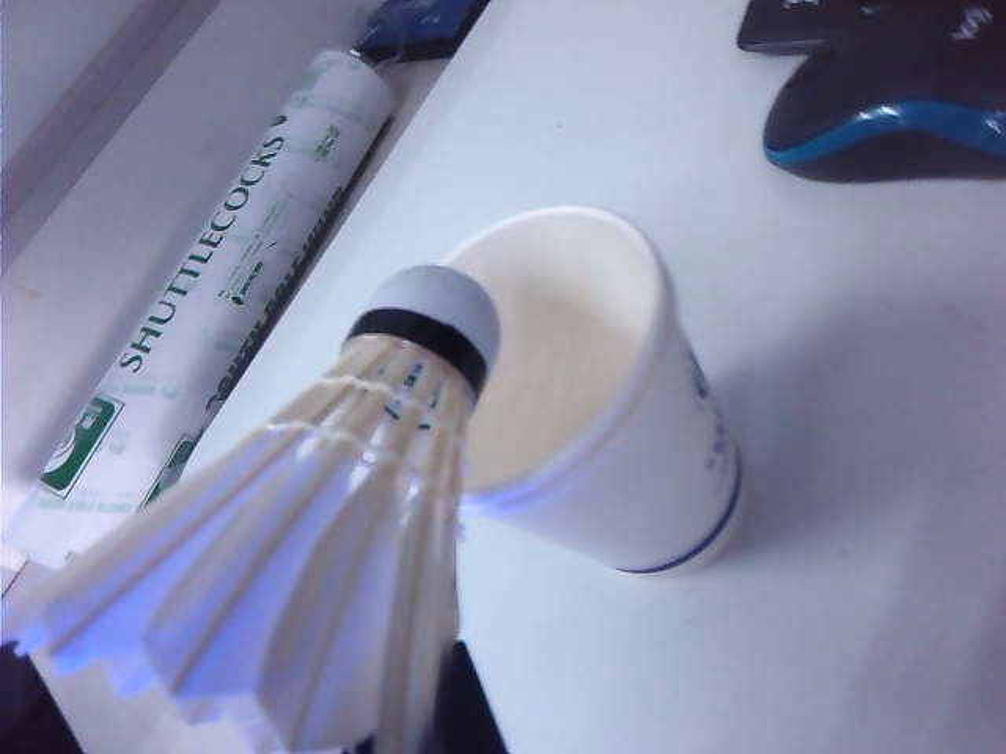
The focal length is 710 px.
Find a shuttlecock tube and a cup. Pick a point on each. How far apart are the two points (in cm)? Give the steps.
Shuttlecock tube: at (238, 267), depth ≈ 47.4 cm
Cup: at (629, 426), depth ≈ 13.4 cm
Gap in the image plane ≈ 21.9 cm
Depth gap = 47.4 − 13.4 = 34.0 cm
Distance = √(gap in the image plane² + depth gap²) = √(21.9² + 34.0²) = 40.4 cm
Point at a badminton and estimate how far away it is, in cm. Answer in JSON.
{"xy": [307, 589], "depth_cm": 7.6}
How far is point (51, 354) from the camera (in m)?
0.51
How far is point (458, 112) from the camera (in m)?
0.40
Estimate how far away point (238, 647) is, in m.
0.07
